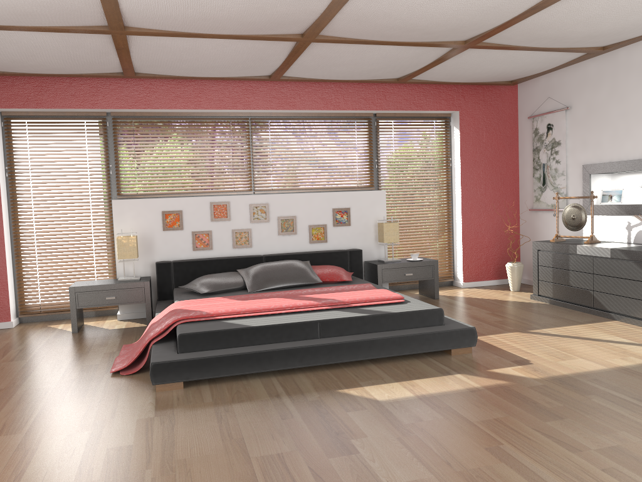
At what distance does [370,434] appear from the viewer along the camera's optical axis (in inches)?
103

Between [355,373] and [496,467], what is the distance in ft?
4.55

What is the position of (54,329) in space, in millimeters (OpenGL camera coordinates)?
(-2518, -833, -5260)

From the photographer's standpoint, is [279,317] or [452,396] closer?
[452,396]

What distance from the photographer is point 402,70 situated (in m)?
5.44

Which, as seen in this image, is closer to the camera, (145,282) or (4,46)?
(4,46)

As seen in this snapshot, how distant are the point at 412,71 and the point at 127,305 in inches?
146

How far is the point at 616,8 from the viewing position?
3818mm

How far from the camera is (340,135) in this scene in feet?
21.1

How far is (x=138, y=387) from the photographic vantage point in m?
3.44

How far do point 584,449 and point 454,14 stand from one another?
9.14 ft

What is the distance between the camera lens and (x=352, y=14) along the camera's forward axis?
148 inches

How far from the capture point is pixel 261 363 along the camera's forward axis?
347cm

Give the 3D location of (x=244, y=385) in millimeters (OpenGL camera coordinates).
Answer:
(-467, -882, -3408)

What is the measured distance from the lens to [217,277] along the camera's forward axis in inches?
202

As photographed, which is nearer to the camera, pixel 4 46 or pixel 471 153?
pixel 4 46

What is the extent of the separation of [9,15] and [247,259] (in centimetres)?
299

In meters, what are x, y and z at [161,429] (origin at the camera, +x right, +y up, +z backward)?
(-0.80, -0.94, -2.77)

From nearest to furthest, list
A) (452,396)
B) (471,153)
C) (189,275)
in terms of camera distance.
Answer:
1. (452,396)
2. (189,275)
3. (471,153)

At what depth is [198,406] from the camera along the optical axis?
3.07 metres

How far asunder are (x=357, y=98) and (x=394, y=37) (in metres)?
1.90

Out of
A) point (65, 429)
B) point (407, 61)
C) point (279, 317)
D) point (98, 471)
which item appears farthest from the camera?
point (407, 61)

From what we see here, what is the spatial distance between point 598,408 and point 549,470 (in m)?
0.78
